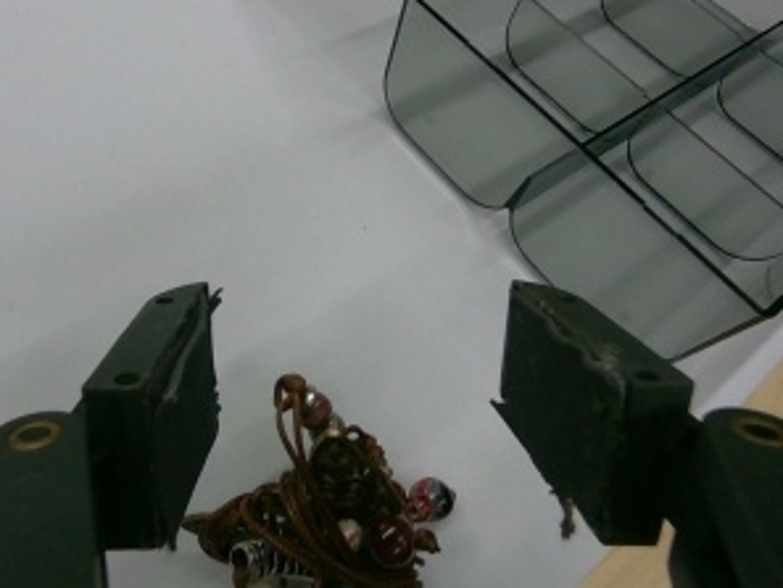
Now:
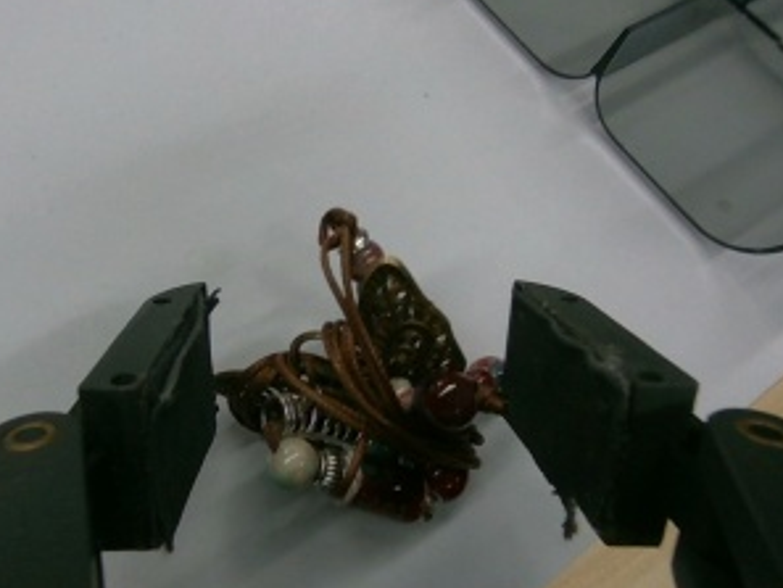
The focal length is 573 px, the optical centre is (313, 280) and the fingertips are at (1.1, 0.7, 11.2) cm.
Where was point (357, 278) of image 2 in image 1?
[308, 427]
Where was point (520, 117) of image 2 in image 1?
[448, 243]
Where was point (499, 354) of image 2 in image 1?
[437, 475]
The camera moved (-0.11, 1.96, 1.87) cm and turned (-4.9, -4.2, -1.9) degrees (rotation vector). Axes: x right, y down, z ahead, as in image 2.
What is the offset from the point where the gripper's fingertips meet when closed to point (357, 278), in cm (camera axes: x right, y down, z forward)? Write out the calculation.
In image 1: (308, 427)
Lens distortion: small
Without the rotation = (308, 427) rotated by (4.9, 4.2, 1.9) degrees = (346, 376)
Parallax in y = 376 - 278 = 98 px
Pixels from centre = 376 - 280 = 96 px
Depth = (focal length × move down - pixels from centre × move ahead) / parallax = (573 × 1.96 - 96 × 1.87) / 98 = (1123.08 - 179.52) / 98 = 943.56 / 98 = 9.6 cm
Right of the camera = (x - centre x) × depth / focal length = (357 - 313) × 9.6 / 573 = 0.7 cm
Down from the camera = (y - centre y) × depth / focal length = (278 - 280) × 9.6 / 573 = 0.0 cm
From the fingertips = (right, down, depth) - fingertips = (0.7, 0.0, 9.6) - (1.1, 0.7, 11.2) = (-0.4, -0.7, -1.6) cm
Is that point where the fingertips would close? maybe
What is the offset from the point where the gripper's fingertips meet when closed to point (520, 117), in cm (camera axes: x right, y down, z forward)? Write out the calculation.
In image 1: (448, 243)
Lens distortion: small
Without the rotation = (448, 243) rotated by (4.9, 4.2, 1.9) degrees = (497, 197)
Parallax in y = 197 - 117 = 80 px
Pixels from centre = 197 - 280 = -83 px
Depth = (focal length × move down - pixels from centre × move ahead) / parallax = (573 × 1.96 - (-83) × 1.87) / 80 = (1123.08 - (-155.21)) / 80 = 1278.29 / 80 = 16.0 cm
Right of the camera = (x - centre x) × depth / focal length = (520 - 313) × 16.0 / 573 = 5.8 cm
Down from the camera = (y - centre y) × depth / focal length = (117 - 280) × 16.0 / 573 = -4.6 cm
From the fingertips = (right, down, depth) - fingertips = (5.8, -4.6, 16.0) - (1.1, 0.7, 11.2) = (4.7, -5.3, 4.8) cm
Is that point where the fingertips would close? no
